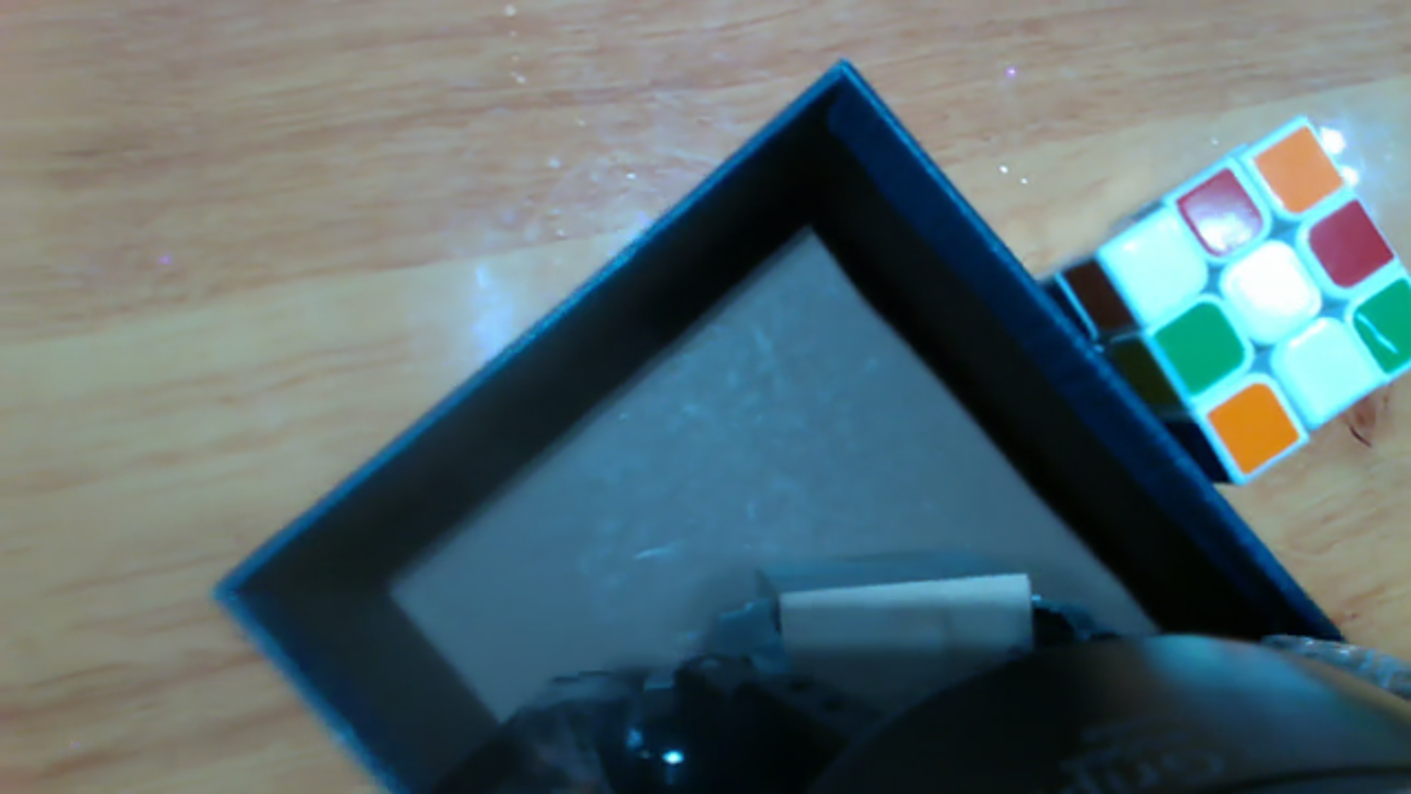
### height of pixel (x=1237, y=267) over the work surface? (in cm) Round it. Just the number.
6

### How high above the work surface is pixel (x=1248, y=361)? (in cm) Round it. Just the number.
5

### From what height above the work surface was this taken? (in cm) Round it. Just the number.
25

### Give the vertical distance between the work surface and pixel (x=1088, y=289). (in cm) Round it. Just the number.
5

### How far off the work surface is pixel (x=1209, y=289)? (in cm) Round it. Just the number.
6

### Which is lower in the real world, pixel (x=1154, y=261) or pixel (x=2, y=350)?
pixel (x=2, y=350)

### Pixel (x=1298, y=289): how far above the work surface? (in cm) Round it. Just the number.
5

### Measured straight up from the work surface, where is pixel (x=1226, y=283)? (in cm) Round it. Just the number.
5

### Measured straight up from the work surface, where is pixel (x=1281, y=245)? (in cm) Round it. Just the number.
5

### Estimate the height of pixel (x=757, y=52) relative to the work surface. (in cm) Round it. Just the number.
0

